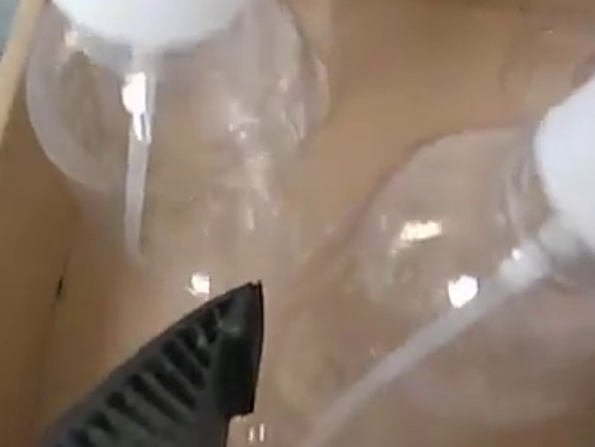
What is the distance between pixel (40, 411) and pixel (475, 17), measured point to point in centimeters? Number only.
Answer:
15.9
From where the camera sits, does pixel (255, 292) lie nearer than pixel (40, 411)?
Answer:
Yes.
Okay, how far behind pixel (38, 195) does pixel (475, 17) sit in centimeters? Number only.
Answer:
5.1
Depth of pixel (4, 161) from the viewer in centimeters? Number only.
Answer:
16.4
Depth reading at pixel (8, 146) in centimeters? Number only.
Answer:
16.4
